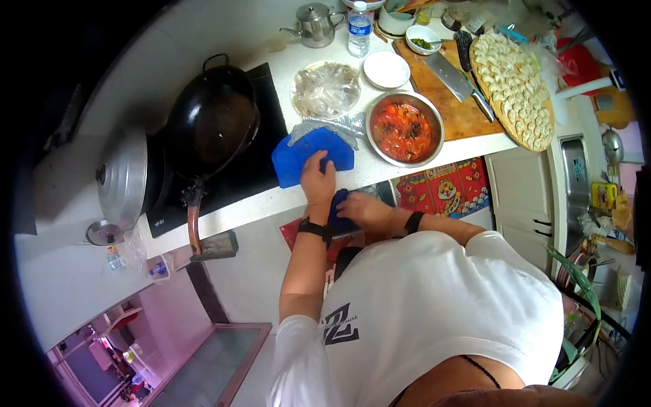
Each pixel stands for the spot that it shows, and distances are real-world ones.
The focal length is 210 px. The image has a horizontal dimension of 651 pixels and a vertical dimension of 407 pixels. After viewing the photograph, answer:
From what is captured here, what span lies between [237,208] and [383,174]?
1.537 feet

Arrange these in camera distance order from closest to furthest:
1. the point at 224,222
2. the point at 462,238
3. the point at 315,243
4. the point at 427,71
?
the point at 462,238, the point at 315,243, the point at 427,71, the point at 224,222

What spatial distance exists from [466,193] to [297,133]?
132.9 centimetres

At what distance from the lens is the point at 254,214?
2.051 ft

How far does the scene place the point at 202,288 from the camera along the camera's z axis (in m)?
1.620

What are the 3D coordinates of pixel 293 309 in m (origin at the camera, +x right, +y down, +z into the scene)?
(-0.074, 0.171, 0.363)

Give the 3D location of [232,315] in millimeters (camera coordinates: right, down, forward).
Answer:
(-976, 955, 1722)

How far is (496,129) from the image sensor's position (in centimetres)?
49.8

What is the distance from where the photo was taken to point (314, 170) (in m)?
0.462

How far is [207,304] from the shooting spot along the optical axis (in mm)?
1675

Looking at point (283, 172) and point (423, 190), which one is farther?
point (423, 190)

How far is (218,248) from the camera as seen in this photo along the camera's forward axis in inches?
58.93

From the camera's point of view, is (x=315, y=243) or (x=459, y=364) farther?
(x=315, y=243)

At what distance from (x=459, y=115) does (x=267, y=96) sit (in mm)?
824

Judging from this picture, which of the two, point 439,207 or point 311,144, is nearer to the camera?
point 311,144

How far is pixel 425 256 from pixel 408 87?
55.5 centimetres

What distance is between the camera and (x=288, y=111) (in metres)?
0.569

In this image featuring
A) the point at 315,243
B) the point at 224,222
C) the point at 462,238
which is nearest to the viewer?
the point at 462,238

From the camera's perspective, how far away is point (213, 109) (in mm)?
519

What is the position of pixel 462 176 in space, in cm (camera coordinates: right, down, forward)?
(94.5, -30.2, 127.8)

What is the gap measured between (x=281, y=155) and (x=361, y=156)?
232mm

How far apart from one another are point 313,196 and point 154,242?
832mm

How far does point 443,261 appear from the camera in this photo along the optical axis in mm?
237
